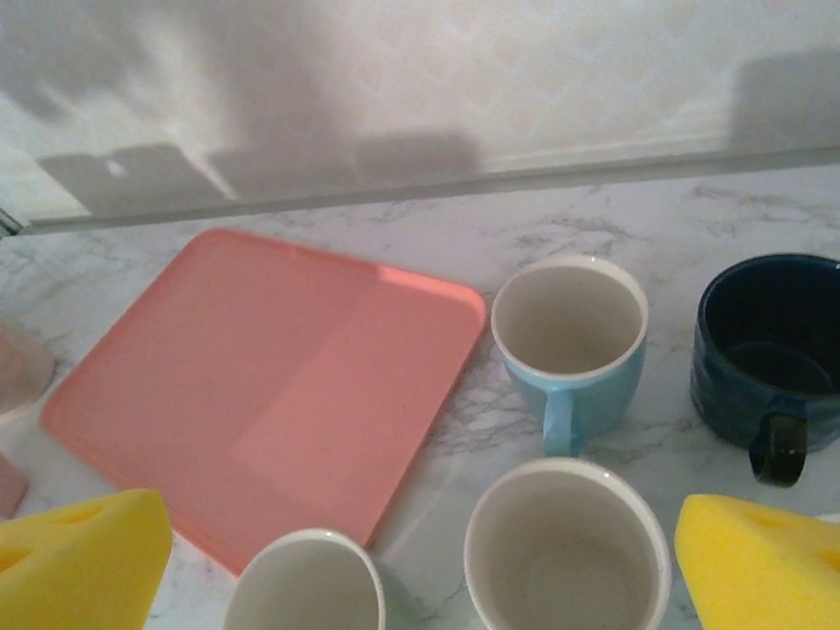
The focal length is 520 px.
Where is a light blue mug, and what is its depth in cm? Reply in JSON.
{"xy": [571, 344], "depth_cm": 32.8}
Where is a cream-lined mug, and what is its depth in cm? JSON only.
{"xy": [567, 551], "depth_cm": 29.1}
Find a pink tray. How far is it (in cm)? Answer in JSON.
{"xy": [263, 394], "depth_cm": 43.9}
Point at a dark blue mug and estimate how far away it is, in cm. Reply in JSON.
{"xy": [768, 348], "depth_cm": 32.6}
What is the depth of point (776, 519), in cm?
7.9
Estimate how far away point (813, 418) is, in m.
0.24
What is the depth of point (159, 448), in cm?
43.8
